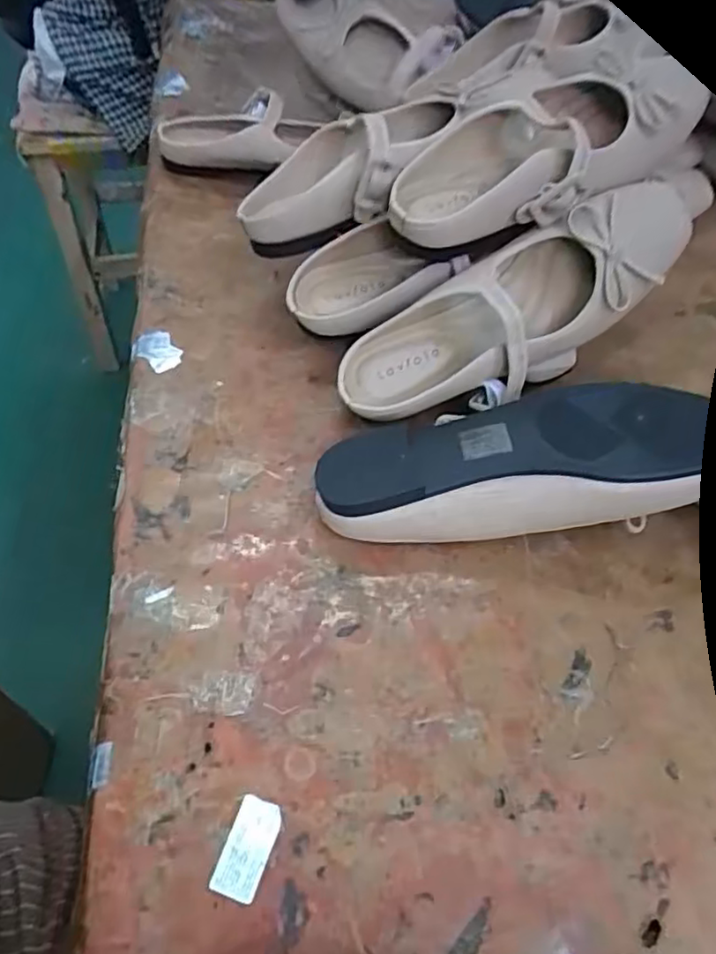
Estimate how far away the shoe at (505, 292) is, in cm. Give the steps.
Edges: (355, 414), (712, 198)
Real size across the view ≈ 27.0 cm
Size in the image = √((712 - 355)² + (414 - 198)²) = 417 px
Focal length ≈ 650 px
Depth = focal length · real size / size in the image = 650 · 27.0 / 417 = 42.1 cm
